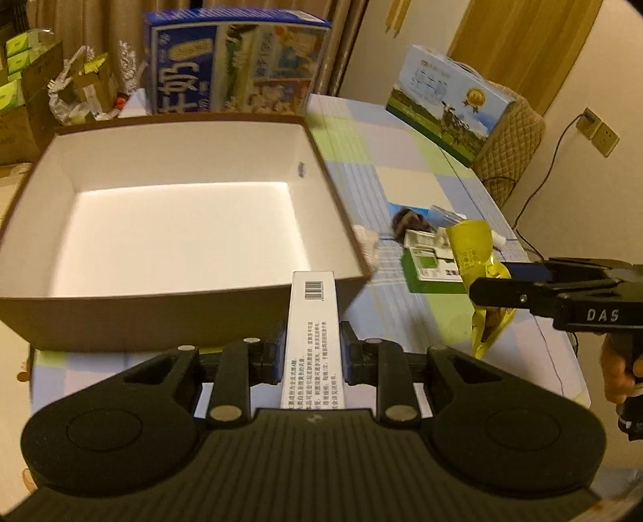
What's the distance from my viewpoint to the checked tablecloth located at x=402, y=177 in cm? Just the number.
54.2

Distance to the surface at x=426, y=188 exceeds distance to the surface at x=537, y=375 by how much in cm? Just the number.
20.6

Which one is deeper in the image, the surface at x=358, y=37 or the open brown box located at x=141, y=317?
surface at x=358, y=37

How far is the surface at x=236, y=260 from where the picture was taken in cm? Just the number.
34.9

